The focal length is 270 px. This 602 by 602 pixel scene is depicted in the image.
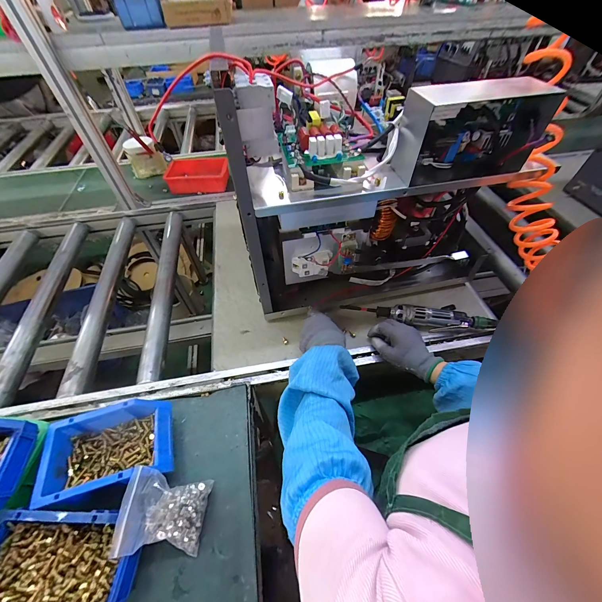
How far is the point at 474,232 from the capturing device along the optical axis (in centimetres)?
64.6

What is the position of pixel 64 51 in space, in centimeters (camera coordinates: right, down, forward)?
(-51.6, -54.5, 60.0)

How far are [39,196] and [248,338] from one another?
0.94m

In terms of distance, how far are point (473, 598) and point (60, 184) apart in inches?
53.00

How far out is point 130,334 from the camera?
0.88 m

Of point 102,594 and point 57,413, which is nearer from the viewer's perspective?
point 102,594

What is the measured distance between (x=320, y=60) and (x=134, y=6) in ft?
1.50

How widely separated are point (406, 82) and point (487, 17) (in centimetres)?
78.5

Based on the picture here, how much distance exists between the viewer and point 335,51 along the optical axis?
45.6 cm

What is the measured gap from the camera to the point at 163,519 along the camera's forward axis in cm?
35.9

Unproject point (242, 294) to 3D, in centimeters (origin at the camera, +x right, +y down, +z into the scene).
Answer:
(-14.1, -1.6, 66.7)

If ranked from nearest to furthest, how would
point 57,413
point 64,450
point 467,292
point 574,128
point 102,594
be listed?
1. point 102,594
2. point 64,450
3. point 57,413
4. point 467,292
5. point 574,128

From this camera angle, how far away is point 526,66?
0.45 meters

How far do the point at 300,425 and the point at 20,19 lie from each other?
2.975 feet

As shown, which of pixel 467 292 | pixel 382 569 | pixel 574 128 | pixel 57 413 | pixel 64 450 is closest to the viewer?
pixel 382 569

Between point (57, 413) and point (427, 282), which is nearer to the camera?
point (57, 413)

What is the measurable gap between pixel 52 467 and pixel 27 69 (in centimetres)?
80.2

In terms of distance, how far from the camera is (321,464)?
27.9 cm

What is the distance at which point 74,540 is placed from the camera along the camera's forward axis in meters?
0.34

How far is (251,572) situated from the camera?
0.35m

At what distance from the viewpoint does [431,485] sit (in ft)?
0.71

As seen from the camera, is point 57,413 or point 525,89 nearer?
point 525,89

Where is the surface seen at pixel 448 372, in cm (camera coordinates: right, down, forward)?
(24.9, 12.1, 46.5)
